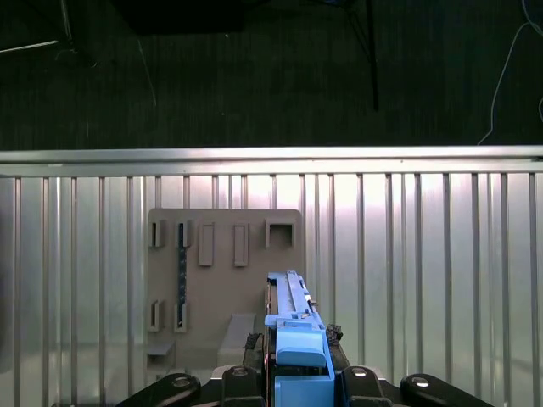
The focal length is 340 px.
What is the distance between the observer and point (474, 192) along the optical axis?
1.510 ft

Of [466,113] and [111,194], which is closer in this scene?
[111,194]

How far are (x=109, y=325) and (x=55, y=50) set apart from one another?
4.266 feet

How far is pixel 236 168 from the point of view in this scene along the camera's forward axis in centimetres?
46.2

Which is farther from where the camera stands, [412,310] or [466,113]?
[466,113]

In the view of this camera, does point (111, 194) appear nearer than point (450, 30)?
Yes

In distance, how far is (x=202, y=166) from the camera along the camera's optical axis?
0.46m

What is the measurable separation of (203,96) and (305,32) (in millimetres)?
462

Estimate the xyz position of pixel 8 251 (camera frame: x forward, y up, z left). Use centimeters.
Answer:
(46.4, -6.2, 36.8)

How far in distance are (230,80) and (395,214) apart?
1019mm

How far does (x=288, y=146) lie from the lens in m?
1.28

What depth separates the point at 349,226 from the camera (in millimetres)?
461

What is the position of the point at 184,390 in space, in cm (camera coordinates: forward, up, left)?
(9.7, -5.4, 2.5)

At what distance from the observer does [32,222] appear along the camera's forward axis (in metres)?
0.46

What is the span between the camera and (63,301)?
462mm

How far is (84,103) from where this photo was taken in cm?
129.6

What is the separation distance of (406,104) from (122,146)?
1.11 m
